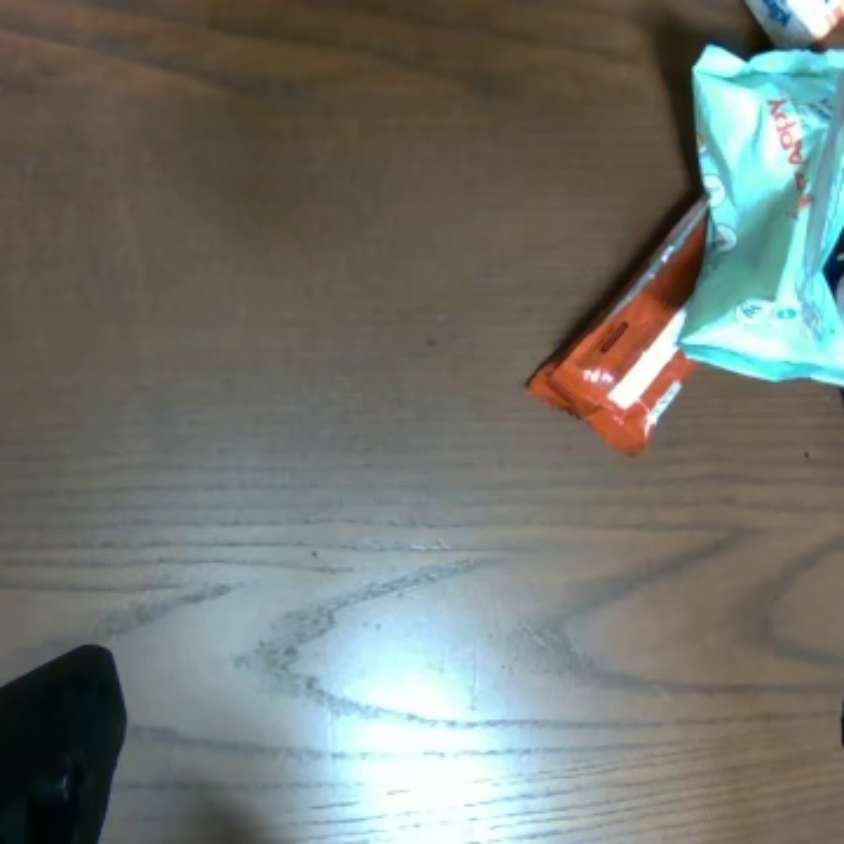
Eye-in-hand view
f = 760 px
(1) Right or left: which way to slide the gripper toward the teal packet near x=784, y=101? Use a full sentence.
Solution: To grasp the teal packet near x=784, y=101, the jaws have to slide right.
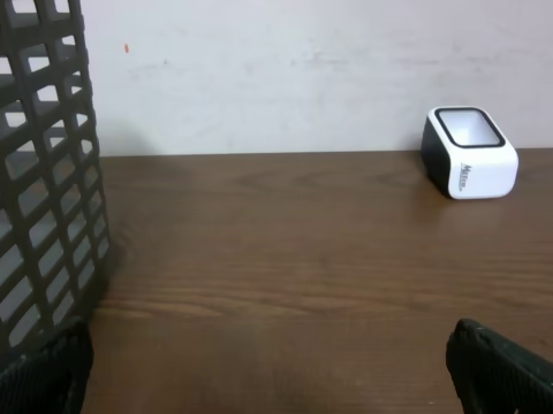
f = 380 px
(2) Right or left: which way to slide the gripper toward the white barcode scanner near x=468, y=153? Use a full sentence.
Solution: To grasp the white barcode scanner near x=468, y=153, the jaws have to slide right.
